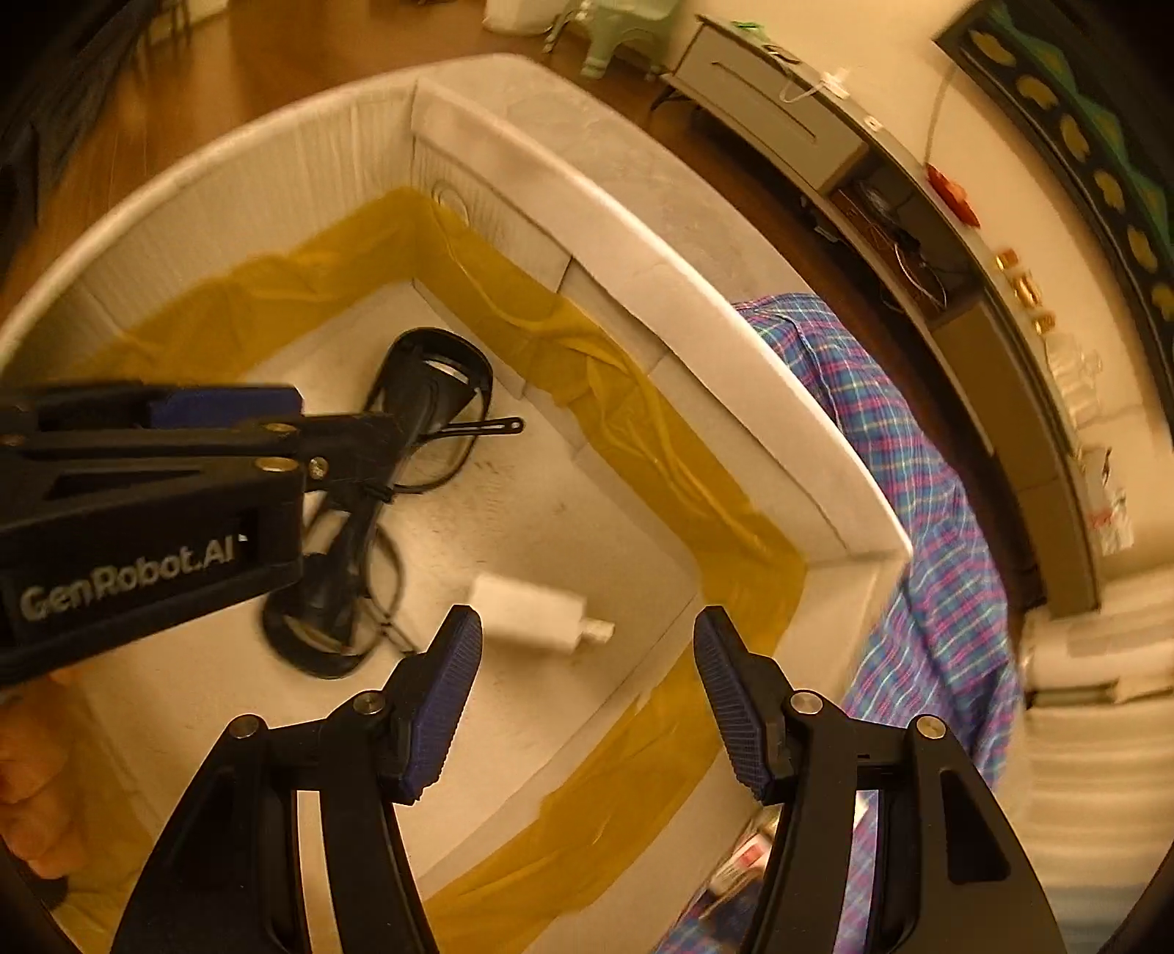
Using a camera-centered coordinate system with x right, y down, z forward, where is the white charger plug, in centimetres?
(-1.9, 4.2, 15.8)
